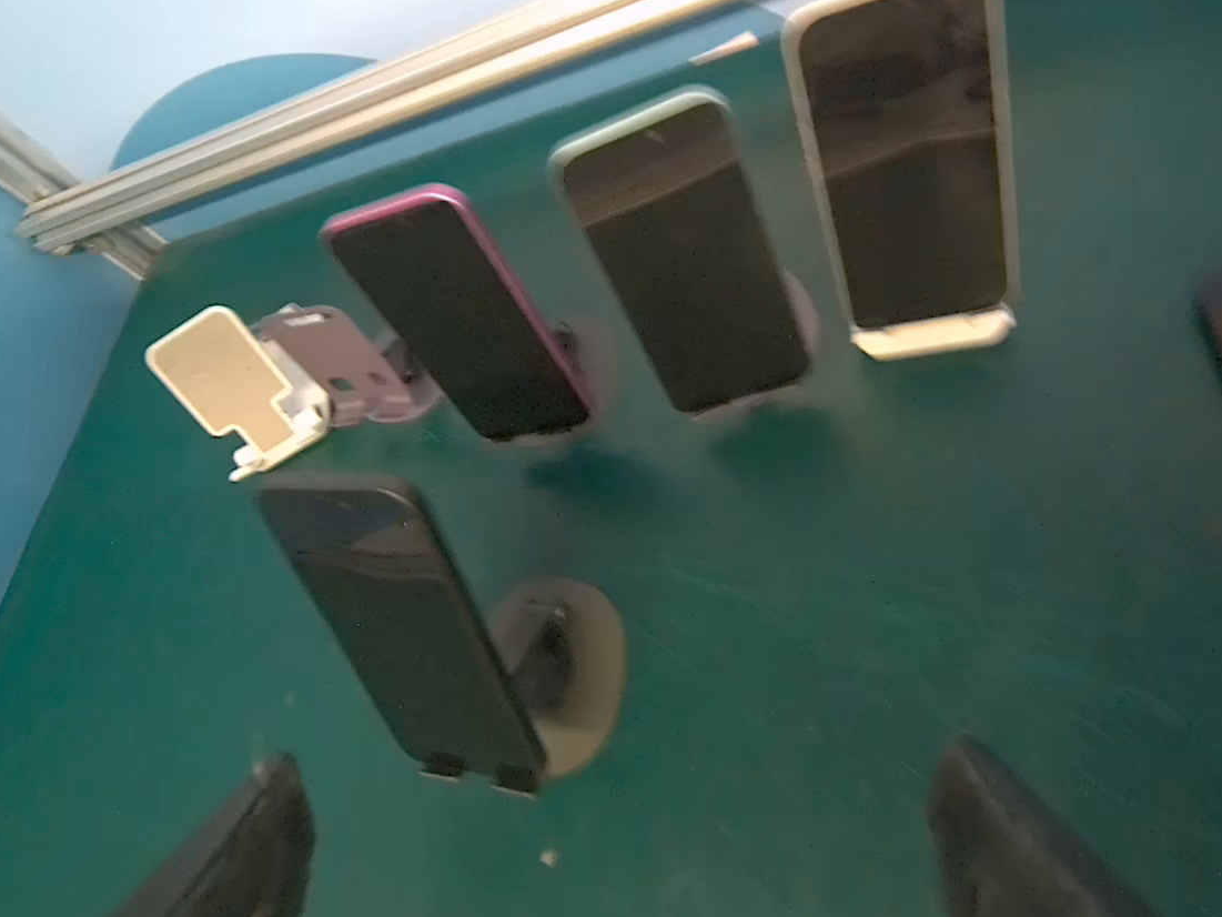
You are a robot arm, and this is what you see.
From the camera's view, which side of the dark phone at (654, 190) faces away from the pink-edged black phone at (411, 245), right or left, so a sideways reach there won't hit the pink-edged black phone at (411, 245)?
Answer:
right
A tight bounding box around the dark phone at (654, 190) must grow to also include the pink-edged black phone at (411, 245). Which side edge has to be pushed outward, the right or left one?
Answer:
left
